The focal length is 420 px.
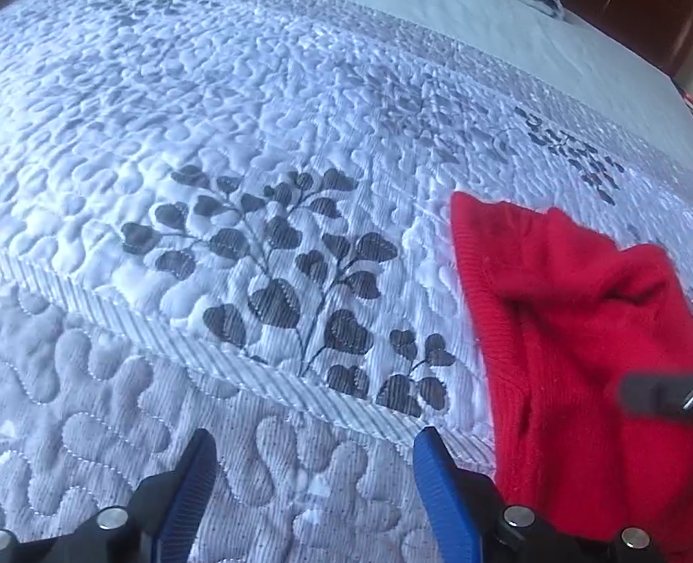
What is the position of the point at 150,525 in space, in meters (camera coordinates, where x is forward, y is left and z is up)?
(0.066, 0.038, -0.047)

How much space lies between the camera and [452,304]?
0.248m

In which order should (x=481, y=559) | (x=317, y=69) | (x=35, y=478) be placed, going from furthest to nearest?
(x=317, y=69) > (x=35, y=478) > (x=481, y=559)

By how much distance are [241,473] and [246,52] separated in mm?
390

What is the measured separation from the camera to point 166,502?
7.3cm

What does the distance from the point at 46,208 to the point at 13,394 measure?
0.114m

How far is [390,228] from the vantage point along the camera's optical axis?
277 millimetres

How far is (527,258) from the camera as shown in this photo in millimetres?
282

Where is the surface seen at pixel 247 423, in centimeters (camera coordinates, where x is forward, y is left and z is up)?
(16.6, 4.1, -5.9)

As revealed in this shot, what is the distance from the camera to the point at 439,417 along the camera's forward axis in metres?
0.199

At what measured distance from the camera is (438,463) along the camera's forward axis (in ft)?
0.327

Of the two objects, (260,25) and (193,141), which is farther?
(260,25)

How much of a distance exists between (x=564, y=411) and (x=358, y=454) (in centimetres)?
12.6

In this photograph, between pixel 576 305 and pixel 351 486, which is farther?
pixel 576 305

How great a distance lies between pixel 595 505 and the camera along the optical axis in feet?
0.599

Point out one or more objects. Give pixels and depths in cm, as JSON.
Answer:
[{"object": "red sweater", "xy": [589, 367], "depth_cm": 23.5}, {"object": "quilt", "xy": [150, 190], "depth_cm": 22.6}]

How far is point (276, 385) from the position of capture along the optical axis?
181mm

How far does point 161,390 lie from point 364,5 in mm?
663
